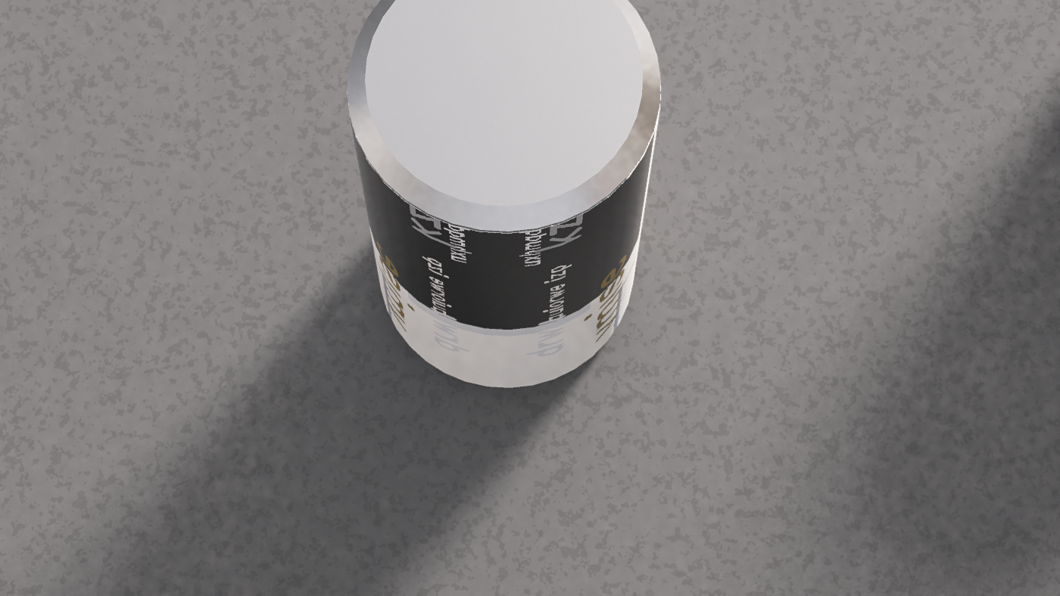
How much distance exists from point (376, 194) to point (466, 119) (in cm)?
3.0

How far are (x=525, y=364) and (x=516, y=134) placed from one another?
100 millimetres

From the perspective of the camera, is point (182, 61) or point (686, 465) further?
point (182, 61)

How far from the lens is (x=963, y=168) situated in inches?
22.63

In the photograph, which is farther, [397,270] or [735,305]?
[735,305]

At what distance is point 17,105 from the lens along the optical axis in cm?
57.9

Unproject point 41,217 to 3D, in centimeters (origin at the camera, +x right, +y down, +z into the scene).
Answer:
(-12.9, -2.1, 56.9)

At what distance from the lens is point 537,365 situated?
0.53 meters

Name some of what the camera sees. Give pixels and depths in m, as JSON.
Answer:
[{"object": "can", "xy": [505, 176], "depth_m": 0.442}]

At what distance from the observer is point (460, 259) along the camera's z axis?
462 mm

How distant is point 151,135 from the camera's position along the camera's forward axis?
0.58m

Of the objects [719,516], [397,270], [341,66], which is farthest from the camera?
[341,66]

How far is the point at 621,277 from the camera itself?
0.52 meters

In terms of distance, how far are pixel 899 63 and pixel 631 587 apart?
162 mm

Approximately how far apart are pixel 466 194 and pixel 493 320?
6.3 cm

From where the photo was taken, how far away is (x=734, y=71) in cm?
58.4

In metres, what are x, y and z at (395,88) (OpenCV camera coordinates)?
(-0.028, -0.044, 0.448)

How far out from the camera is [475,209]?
440mm
